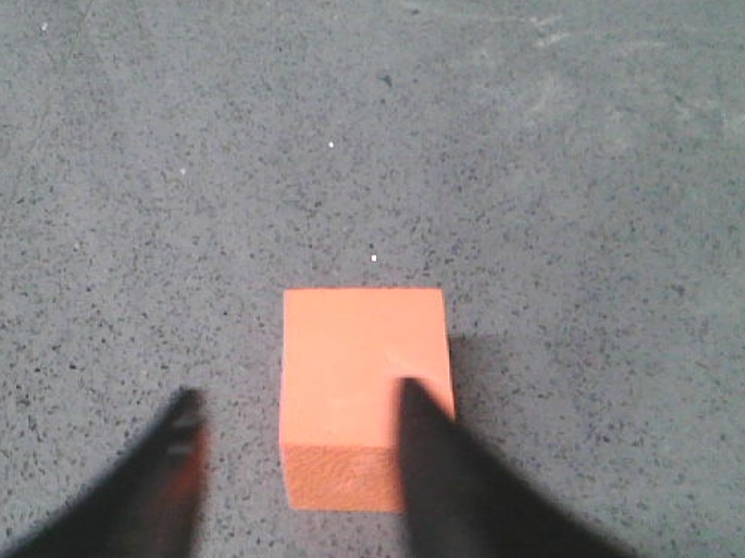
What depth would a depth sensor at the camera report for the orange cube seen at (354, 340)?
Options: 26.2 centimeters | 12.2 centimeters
26.2 centimeters
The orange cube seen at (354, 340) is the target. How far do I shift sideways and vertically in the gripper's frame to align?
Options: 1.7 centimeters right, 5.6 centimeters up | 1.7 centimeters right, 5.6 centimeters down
1.7 centimeters right, 5.6 centimeters down
